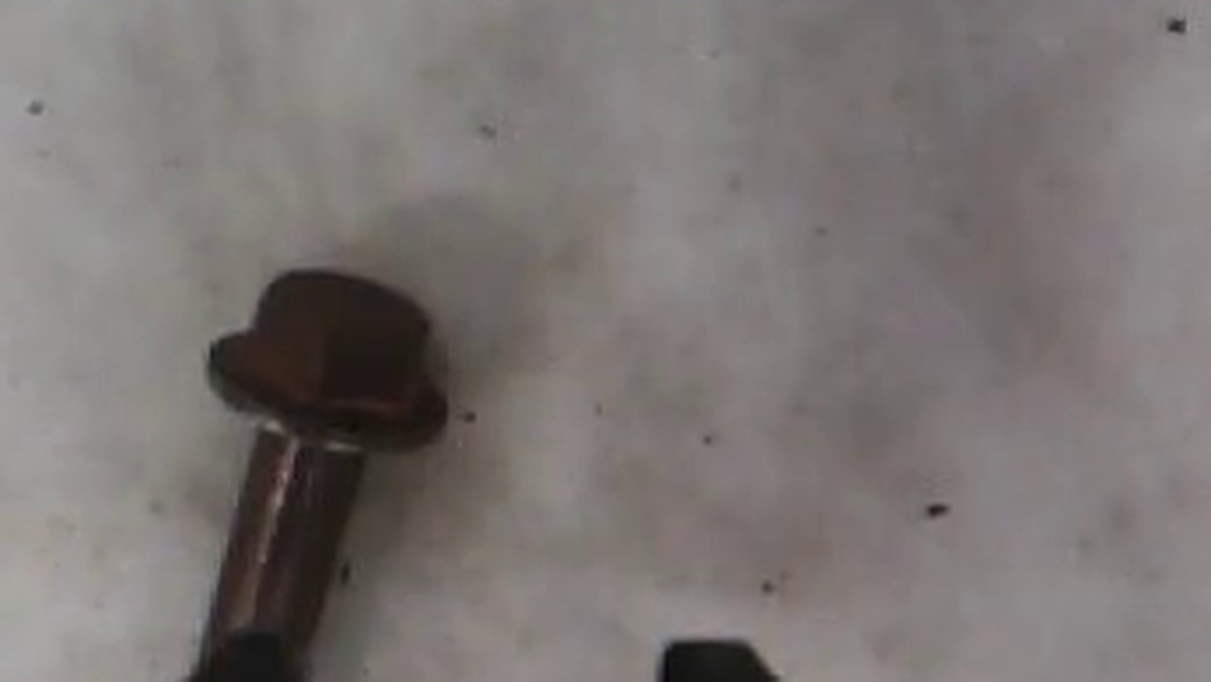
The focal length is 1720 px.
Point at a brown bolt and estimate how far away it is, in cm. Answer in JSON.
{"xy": [327, 365], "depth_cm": 13.9}
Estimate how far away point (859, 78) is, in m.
0.14
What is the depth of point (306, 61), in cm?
15.1
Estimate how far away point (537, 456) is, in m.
0.15
